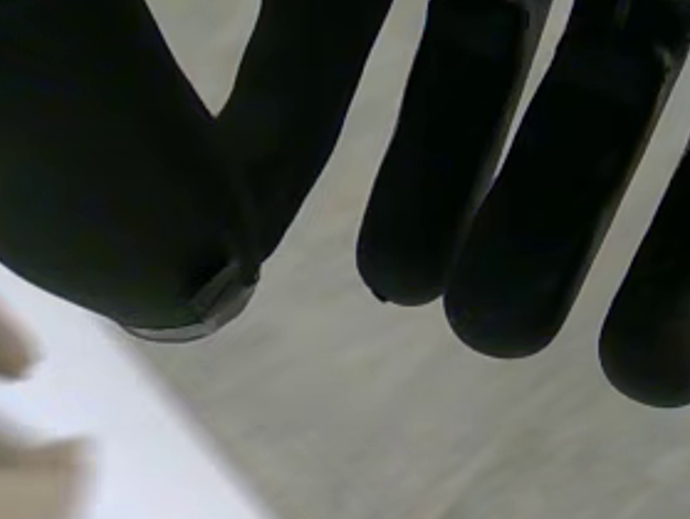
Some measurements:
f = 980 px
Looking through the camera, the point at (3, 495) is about 538 mm away.
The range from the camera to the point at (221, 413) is 830 mm.
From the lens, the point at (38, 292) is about 842 mm away.
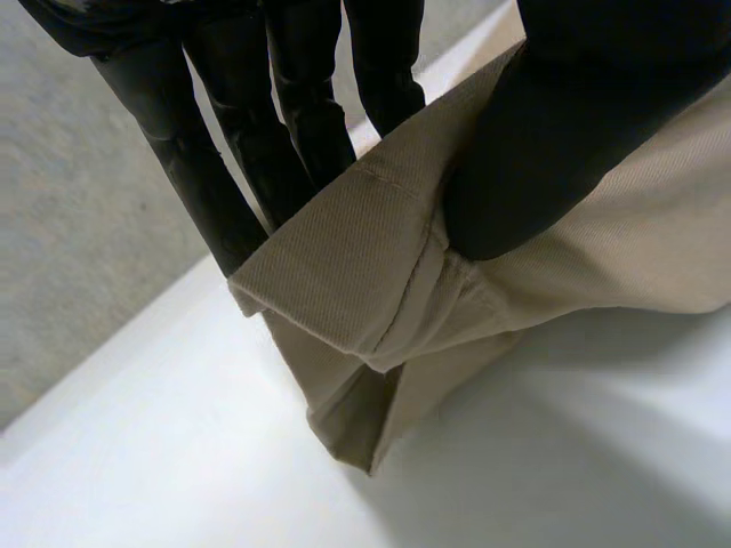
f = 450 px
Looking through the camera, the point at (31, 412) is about 548 mm away.
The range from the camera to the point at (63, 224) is 543 mm.
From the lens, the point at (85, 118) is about 527 mm away.
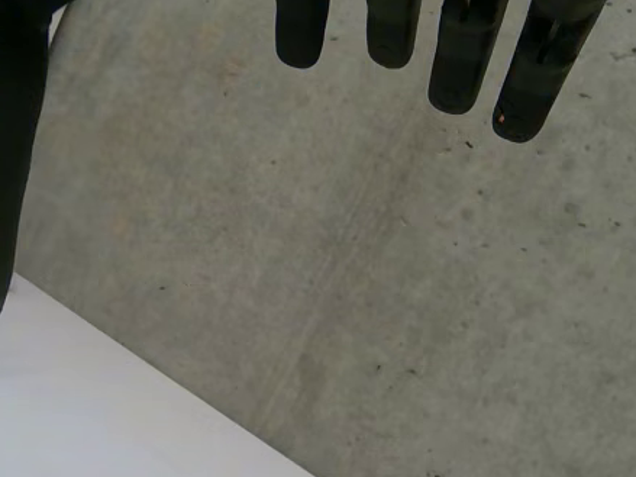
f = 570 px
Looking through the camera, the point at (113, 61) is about 841 mm away.
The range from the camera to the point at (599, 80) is 626 mm.
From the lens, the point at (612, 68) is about 623 mm away.
